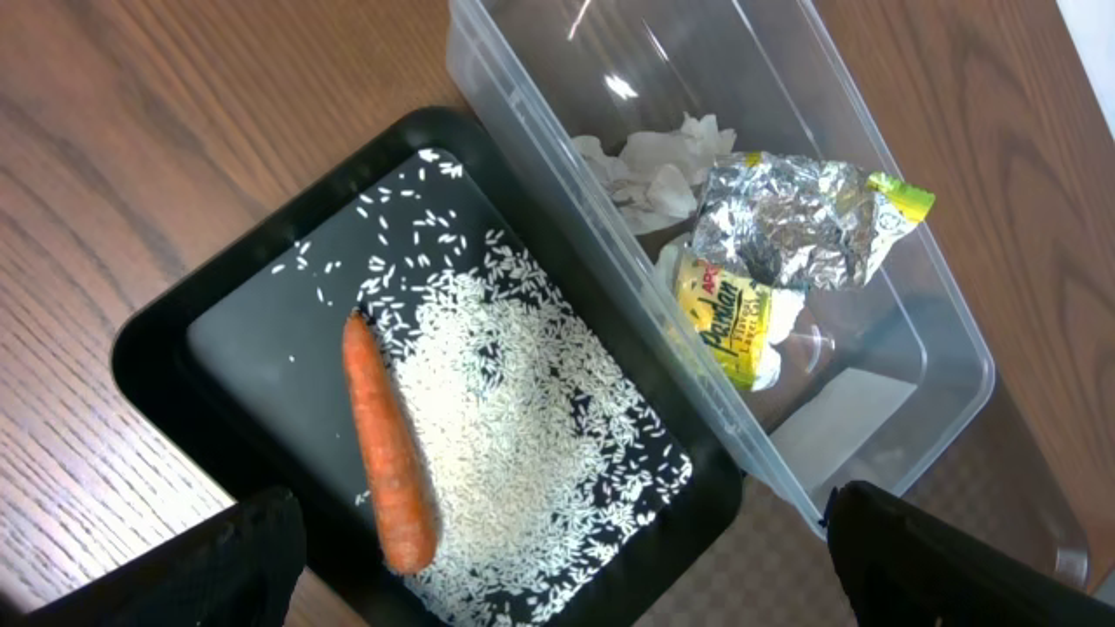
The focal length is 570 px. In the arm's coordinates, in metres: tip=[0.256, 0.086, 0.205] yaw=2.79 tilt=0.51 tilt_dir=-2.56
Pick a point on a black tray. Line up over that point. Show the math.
Black tray: at (183, 368)
Where the gripper would land: (431, 358)
Error right in the picture ≈ -0.114 m
Error up in the picture ≈ -0.002 m
Picture right, in the arm's axes = (cos(yaw), sin(yaw)) = (cos(2.79), sin(2.79)) = (-0.939, 0.344)
Picture up, in the arm's axes = (-sin(yaw), cos(yaw)) = (-0.344, -0.939)
Move = error right × picture right + error up × picture up = -0.114 × (-0.939, 0.344) + (-0.002) × (-0.344, -0.939) = (0.108, -0.037) m
Goal = tip + move = (0.256, 0.086) + (0.108, -0.037) = (0.364, 0.049) m
Length of the move = √(0.108² + (-0.037)²) = 0.114 m
Lined up before moving (within 0.02 m)? 0.114 ≥ 0.02, so no
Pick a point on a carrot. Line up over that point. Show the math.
Carrot: at (392, 467)
Where the gripper would land: (431, 358)
Error right in the picture ≈ -0.020 m
Error up in the picture ≈ -0.049 m
Picture right, in the arm's axes = (cos(yaw), sin(yaw)) = (cos(2.79), sin(2.79)) = (-0.939, 0.344)
Picture up, in the arm's axes = (-sin(yaw), cos(yaw)) = (-0.344, -0.939)
Move = error right × picture right + error up × picture up = -0.020 × (-0.939, 0.344) + (-0.049) × (-0.344, -0.939) = (0.036, 0.039) m
Goal = tip + move = (0.256, 0.086) + (0.036, 0.039) = (0.292, 0.125) m
Length of the move = √(0.036² + 0.039²) = 0.053 m
Lined up before moving (within 0.02 m)? 0.053 ≥ 0.02, so no
